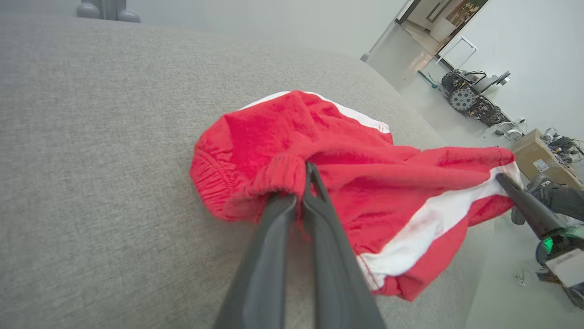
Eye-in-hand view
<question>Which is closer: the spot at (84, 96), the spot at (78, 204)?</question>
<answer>The spot at (78, 204).</answer>
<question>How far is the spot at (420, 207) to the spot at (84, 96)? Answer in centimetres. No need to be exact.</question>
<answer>That's roughly 28 centimetres.</answer>
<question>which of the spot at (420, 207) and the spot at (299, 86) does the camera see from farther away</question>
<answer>It would be the spot at (299, 86).</answer>
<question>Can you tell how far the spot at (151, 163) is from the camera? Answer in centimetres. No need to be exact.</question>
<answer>15 centimetres, roughly.</answer>
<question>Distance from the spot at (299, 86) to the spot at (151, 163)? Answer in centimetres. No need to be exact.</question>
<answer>Close to 21 centimetres.</answer>
